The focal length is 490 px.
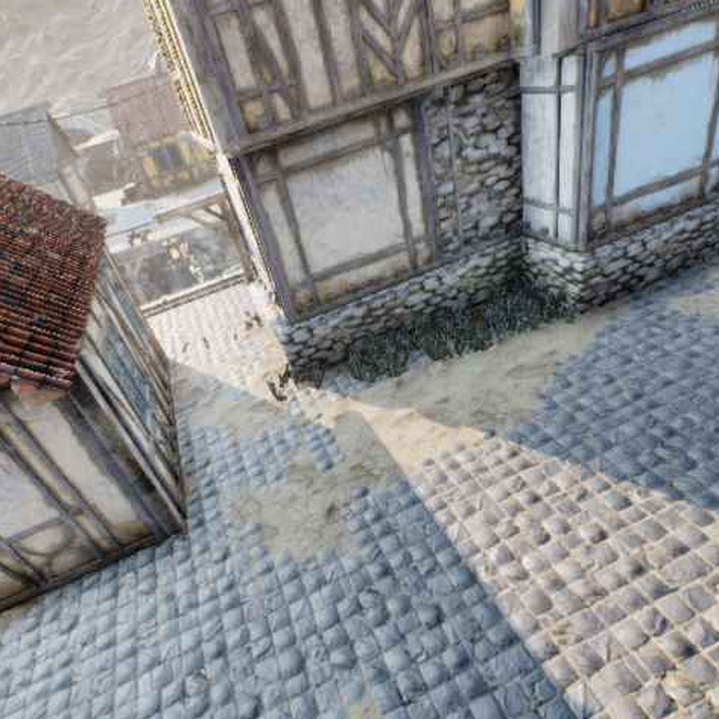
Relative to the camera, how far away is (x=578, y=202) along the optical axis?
27.4ft

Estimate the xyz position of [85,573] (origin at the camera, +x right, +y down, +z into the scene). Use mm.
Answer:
(-3716, 2915, 6198)

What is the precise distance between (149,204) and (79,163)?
52.7 feet

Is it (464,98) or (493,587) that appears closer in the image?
(493,587)

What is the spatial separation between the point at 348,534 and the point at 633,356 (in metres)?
5.15

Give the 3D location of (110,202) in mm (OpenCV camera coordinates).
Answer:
(-16883, -10426, 33121)

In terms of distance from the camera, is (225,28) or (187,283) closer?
(225,28)

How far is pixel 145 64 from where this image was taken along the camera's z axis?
3117 inches

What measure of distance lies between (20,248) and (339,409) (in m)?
5.15

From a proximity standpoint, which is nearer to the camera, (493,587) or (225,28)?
(493,587)

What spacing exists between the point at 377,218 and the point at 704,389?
5.54 metres

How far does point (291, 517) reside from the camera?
635 centimetres

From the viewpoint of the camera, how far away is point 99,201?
34924 millimetres

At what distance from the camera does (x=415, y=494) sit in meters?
6.24

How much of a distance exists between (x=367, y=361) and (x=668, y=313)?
16.6 feet

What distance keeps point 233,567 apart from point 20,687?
263 cm

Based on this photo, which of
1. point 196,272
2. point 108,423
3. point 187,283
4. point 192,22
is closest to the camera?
point 108,423

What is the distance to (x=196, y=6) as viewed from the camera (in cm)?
607

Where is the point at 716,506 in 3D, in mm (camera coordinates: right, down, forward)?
(3804, 1597, 5258)

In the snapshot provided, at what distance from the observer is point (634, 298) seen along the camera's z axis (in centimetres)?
902

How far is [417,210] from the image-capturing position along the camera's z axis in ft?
29.3

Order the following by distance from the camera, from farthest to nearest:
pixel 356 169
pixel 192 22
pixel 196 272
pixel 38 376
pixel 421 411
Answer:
pixel 196 272, pixel 356 169, pixel 421 411, pixel 192 22, pixel 38 376

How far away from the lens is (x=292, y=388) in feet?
29.6
